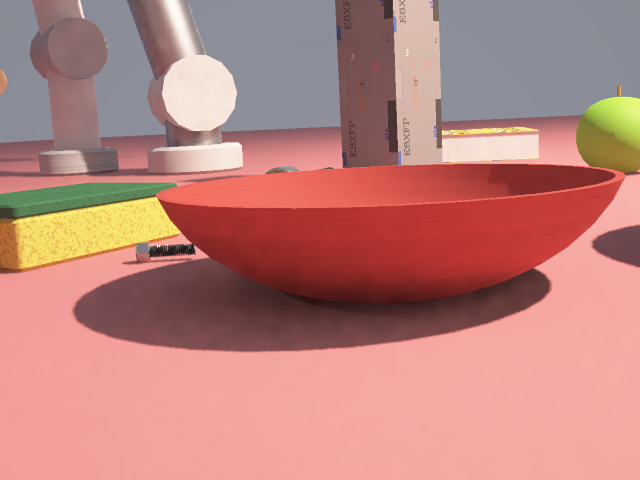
[request] In this photo, does the bolt @ (162, 251) lie less than 20 centimetres from the point the shot was taken from? (yes/no)
[reply] No.
[request] Tell me which of the book @ (490, 144) and the spot at (342, 249) is more distant from the lens.
[reply] The book @ (490, 144), by depth.
[request] How far from the camera would you say the spot at (246, 241) is (centimeters)?
[reply] It's roughly 23.0 centimetres from the lens.
[request] The bowl @ (392, 234) closer than 10 centimetres to the lens? (yes/no)
[reply] No.
[request] depth of the sponge @ (79, 222)
Answer in centimeters.
[reply] I'd say 37.4 centimetres.
[request] Depth to the spot at (558, 348), please. Answer in centimeters.
[reply] 20.0 centimetres or so.
[request] Where along the depth axis is the spot at (597, 135), counting from the camera (centimeters)?
[reply] The spot at (597, 135) sits about 66.2 centimetres away.
